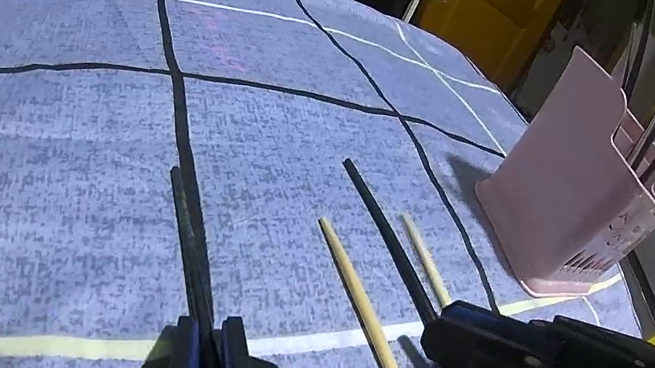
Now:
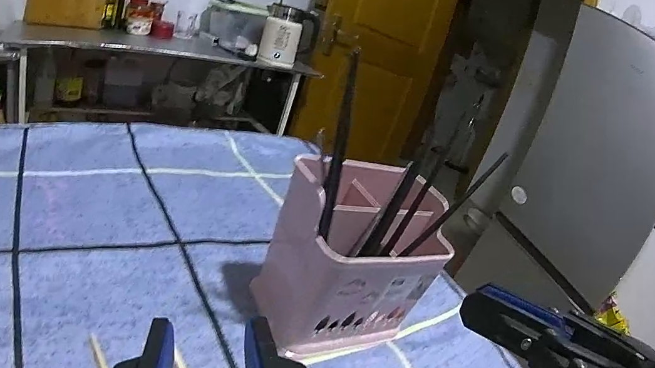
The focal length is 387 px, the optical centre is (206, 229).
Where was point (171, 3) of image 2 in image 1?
out of view
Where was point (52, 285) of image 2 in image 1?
[242, 130]
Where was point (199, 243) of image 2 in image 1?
[418, 122]
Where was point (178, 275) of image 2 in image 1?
[408, 154]
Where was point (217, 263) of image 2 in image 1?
[443, 152]
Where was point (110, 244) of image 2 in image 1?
[316, 93]
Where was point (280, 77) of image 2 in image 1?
out of view
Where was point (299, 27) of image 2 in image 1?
out of view
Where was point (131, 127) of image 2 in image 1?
out of view
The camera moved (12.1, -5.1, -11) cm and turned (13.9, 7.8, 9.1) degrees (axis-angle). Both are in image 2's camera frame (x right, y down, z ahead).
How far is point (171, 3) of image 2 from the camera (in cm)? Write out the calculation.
Match in image 1: out of view, so can't triangulate
Depth by eye ≈ 145.4 cm
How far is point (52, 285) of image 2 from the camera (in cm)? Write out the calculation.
Match in image 1: (242, 130)
Lens distortion: too large to triangulate
Depth by eye ≈ 31.4 cm
